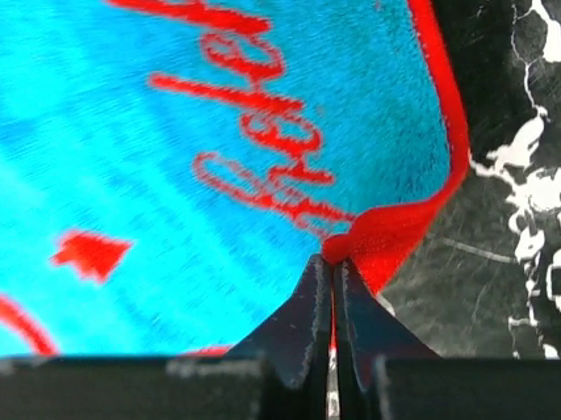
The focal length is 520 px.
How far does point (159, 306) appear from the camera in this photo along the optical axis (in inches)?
8.82

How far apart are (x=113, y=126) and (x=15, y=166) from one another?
50 mm

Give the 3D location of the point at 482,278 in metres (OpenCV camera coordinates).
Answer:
(0.072, 0.025, 0.177)

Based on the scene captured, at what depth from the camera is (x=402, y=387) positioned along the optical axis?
0.03 metres

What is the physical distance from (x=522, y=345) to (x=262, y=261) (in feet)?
0.34

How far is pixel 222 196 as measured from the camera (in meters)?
0.19

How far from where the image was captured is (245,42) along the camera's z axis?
0.16 m

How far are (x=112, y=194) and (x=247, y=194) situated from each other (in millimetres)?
55

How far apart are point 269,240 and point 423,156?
0.214 ft

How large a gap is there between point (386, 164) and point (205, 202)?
0.226 feet

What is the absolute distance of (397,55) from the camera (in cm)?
15.0

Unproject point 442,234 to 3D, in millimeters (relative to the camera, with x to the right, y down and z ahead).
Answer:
(56, 8, 174)

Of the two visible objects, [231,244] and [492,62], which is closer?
[492,62]

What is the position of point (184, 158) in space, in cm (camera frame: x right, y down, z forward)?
(-3.4, -1.8, 18.7)

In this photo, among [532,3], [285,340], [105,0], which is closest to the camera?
[285,340]

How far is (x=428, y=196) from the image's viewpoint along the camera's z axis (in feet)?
0.55

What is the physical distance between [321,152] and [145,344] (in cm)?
12.6

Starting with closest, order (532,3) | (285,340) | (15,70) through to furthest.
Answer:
(285,340) → (532,3) → (15,70)

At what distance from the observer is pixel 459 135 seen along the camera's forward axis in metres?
0.16

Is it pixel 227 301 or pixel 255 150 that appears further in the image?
pixel 227 301

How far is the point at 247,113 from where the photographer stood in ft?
0.57

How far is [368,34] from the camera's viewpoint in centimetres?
15.0

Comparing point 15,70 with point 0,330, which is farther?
point 0,330
